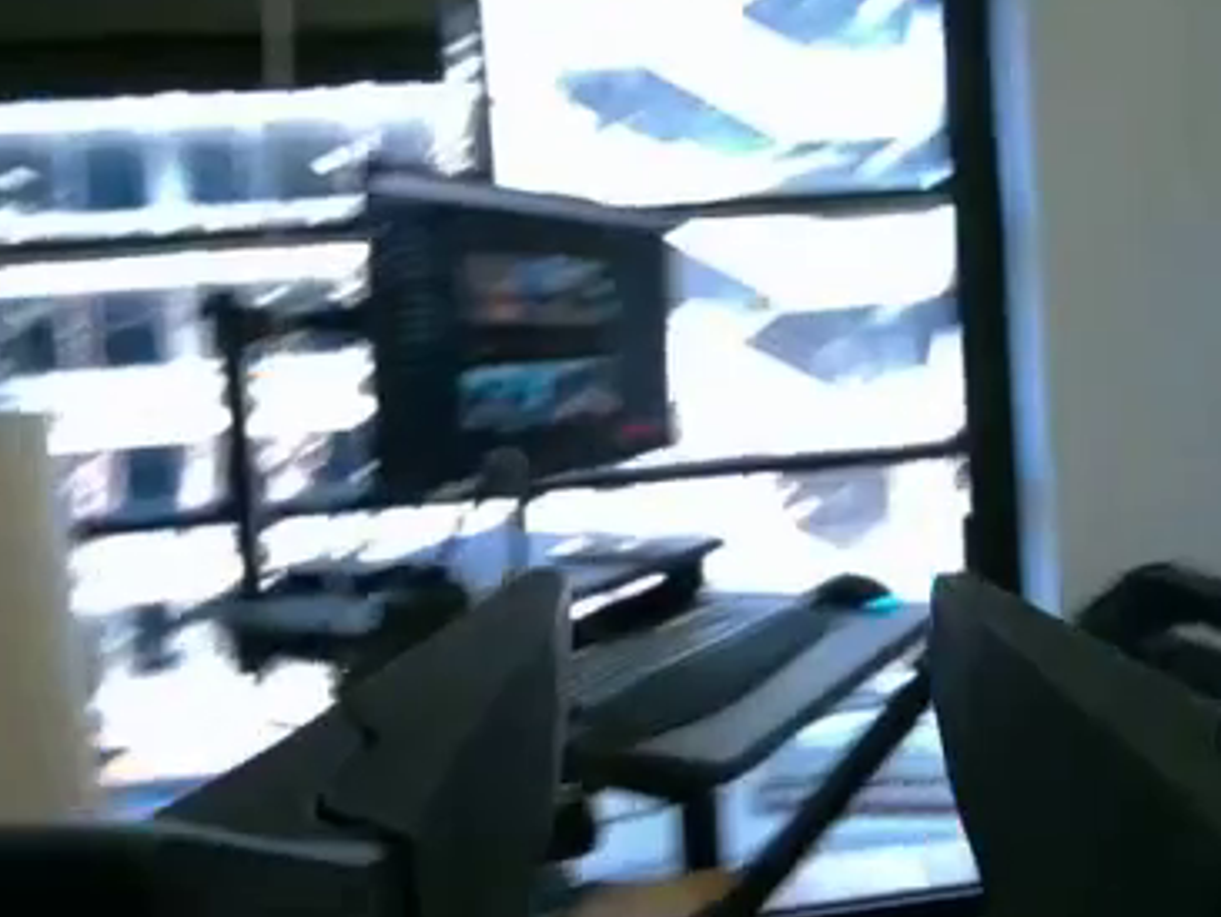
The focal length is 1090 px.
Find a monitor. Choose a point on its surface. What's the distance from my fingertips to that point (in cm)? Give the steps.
Where the fingertips would meet: pixel (746, 618), depth ≈ 11.0 cm
Monitor: pixel (520, 302), depth ≈ 132.0 cm
Ahead = object depth − fingertip depth = 132.0 − 11.0 = 121.0 cm
Right of the fingertips ≈ -16.3 cm
Down from the fingertips ≈ -17.2 cm
Straight-line distance = √(ahead² + right² + down²) = √(121.0² + (-16.3)² + (-17.2)²) = 123.3 cm
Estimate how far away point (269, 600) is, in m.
1.364
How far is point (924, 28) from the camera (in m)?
3.315
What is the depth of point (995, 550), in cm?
352.5
